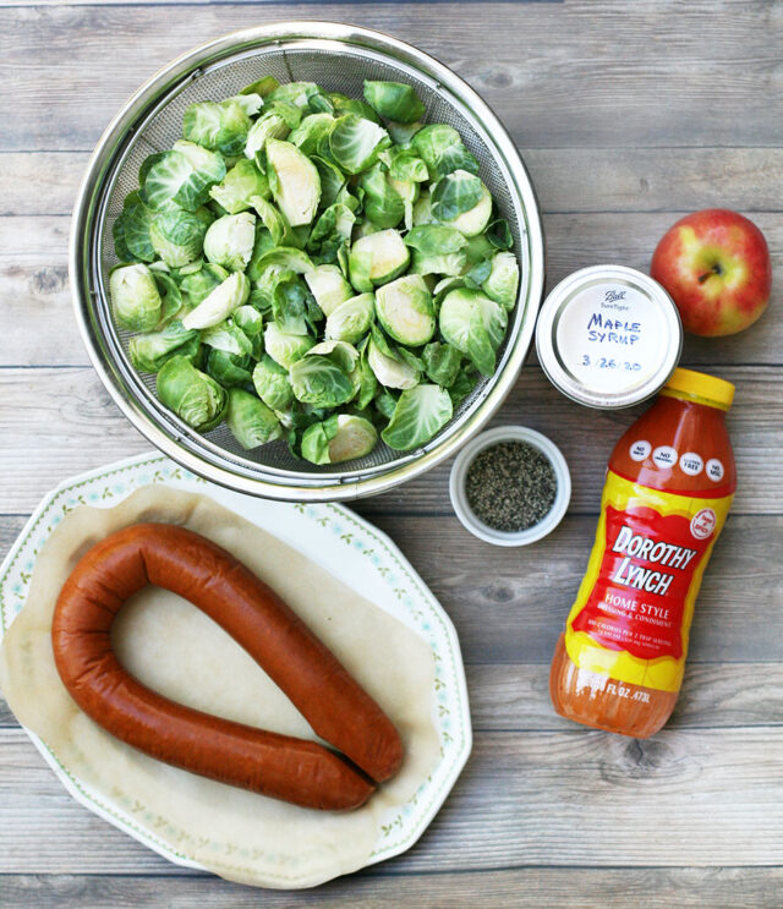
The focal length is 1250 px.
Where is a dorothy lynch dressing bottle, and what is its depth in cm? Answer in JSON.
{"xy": [649, 560], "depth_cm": 72.6}
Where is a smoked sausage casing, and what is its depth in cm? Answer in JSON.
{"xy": [257, 639], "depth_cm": 73.0}
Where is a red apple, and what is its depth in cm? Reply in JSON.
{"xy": [715, 270], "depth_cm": 72.7}
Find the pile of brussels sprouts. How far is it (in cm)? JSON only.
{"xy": [312, 268], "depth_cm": 68.3}
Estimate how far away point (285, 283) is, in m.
0.677
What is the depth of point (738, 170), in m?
0.768
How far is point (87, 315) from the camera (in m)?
0.685
